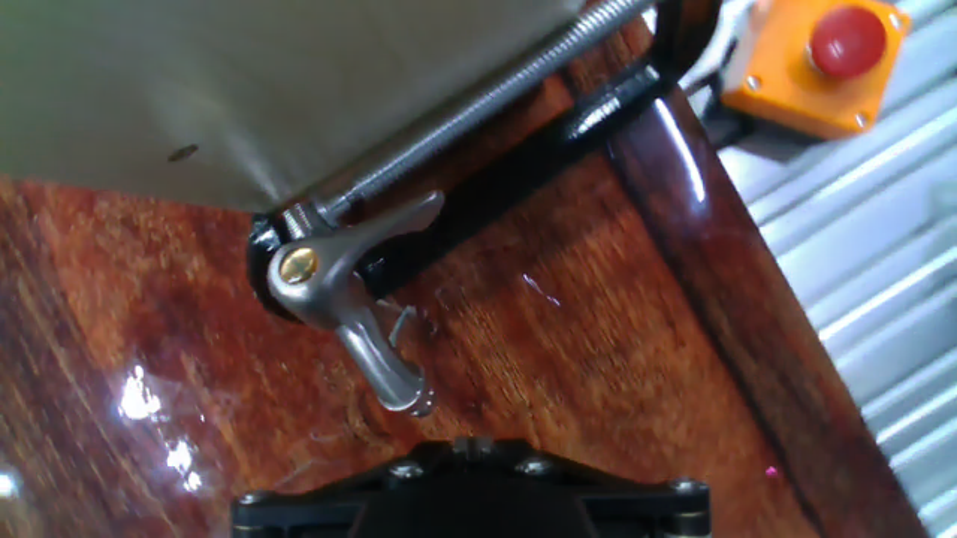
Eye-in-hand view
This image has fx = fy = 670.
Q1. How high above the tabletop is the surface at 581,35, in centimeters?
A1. 12.3

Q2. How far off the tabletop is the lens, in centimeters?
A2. 43.2

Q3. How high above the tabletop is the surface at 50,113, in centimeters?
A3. 30.6

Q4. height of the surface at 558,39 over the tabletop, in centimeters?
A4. 12.4

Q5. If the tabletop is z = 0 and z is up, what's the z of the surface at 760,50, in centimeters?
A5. 6.2

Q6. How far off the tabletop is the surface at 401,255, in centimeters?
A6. 3.9

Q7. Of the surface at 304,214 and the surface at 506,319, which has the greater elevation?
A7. surface at 304,214

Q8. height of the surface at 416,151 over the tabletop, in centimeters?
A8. 12.5

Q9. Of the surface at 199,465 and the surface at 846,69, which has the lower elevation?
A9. surface at 199,465

